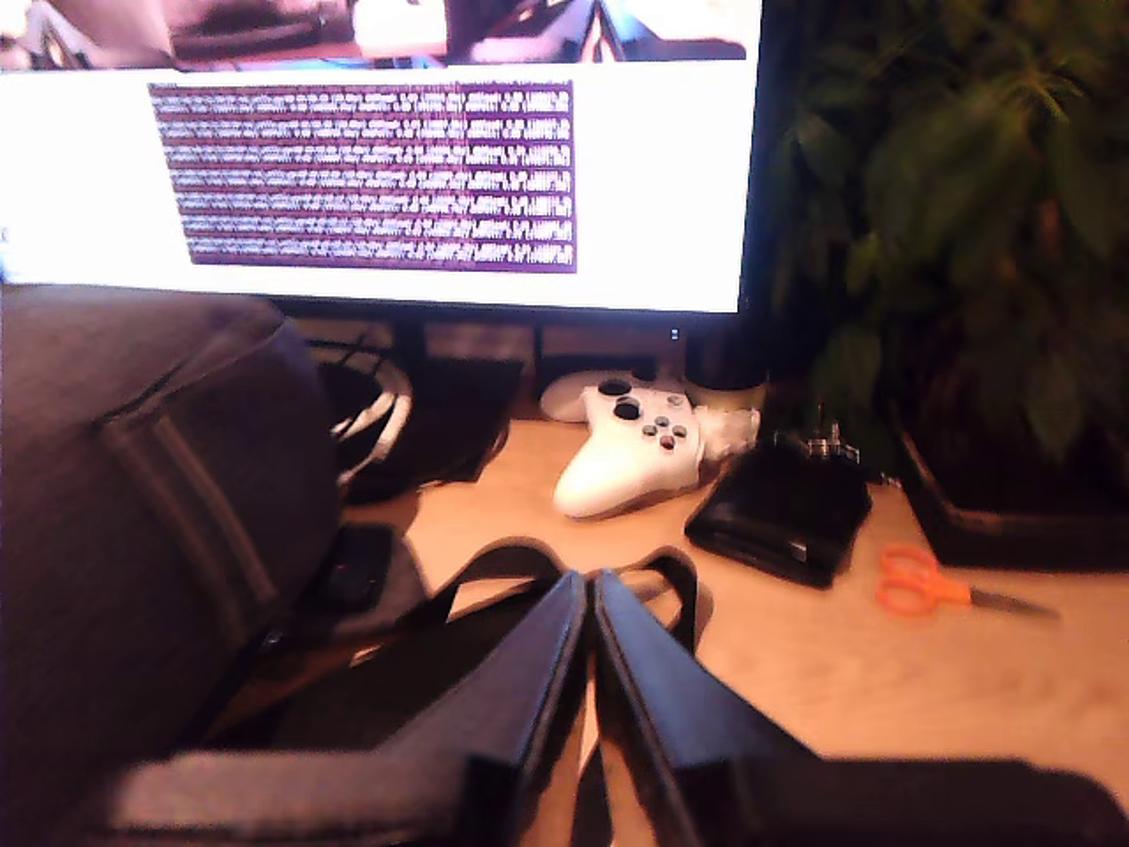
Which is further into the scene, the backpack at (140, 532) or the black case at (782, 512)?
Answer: the black case
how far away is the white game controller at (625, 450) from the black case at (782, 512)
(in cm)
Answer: 11.0cm
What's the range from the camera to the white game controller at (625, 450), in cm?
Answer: 54.1cm
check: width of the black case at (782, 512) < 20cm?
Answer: yes
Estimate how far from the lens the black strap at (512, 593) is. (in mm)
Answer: 461mm
